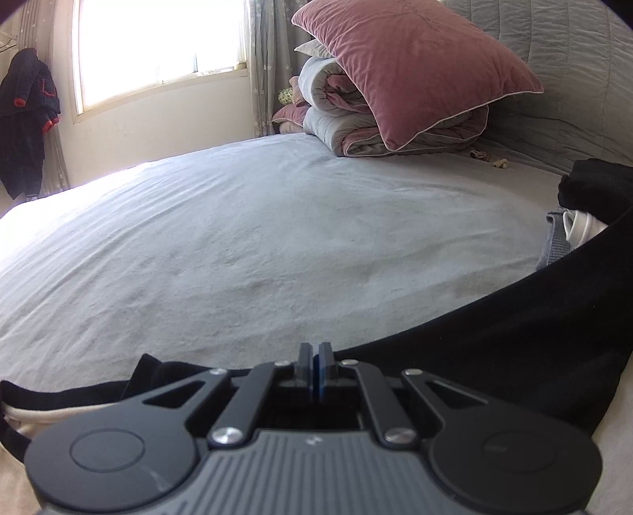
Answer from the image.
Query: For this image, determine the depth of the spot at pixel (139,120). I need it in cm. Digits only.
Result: 169.5
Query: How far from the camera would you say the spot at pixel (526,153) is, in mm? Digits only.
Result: 608
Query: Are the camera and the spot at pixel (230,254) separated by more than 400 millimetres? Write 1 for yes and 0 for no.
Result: 0
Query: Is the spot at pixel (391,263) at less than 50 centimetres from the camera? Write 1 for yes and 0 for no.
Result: 1
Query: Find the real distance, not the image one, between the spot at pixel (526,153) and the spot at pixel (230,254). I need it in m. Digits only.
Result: 0.811
